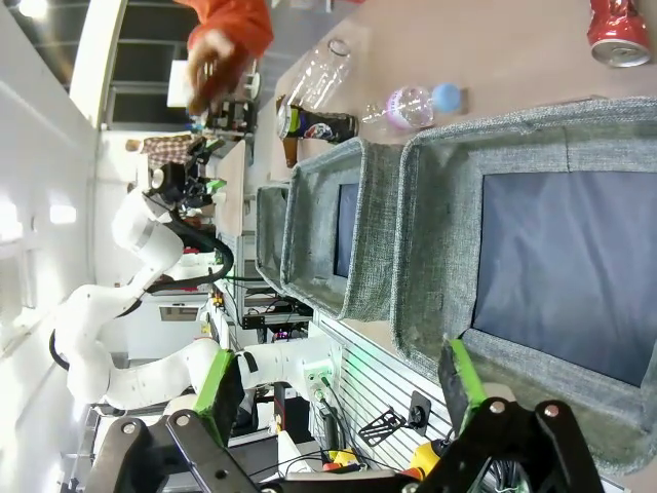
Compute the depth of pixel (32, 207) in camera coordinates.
It's 2765 millimeters away.
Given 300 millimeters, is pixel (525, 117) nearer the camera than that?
yep
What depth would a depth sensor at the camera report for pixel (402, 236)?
364 millimeters or so.
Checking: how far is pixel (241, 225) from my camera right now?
Its depth is about 2548 millimeters.
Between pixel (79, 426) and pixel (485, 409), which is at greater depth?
Pixel (79, 426).
